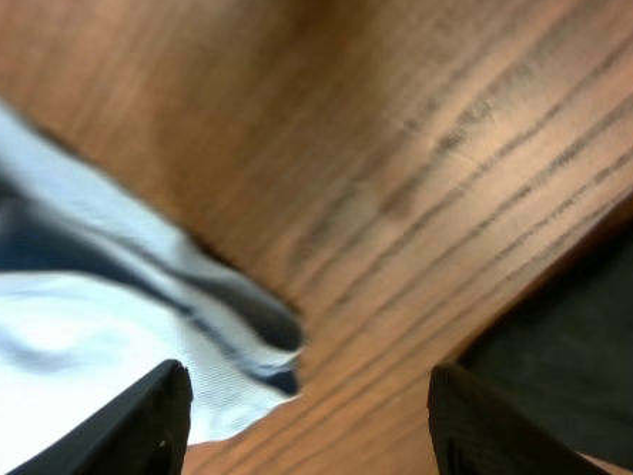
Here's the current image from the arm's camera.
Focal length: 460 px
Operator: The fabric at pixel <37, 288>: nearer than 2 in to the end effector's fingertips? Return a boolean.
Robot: false
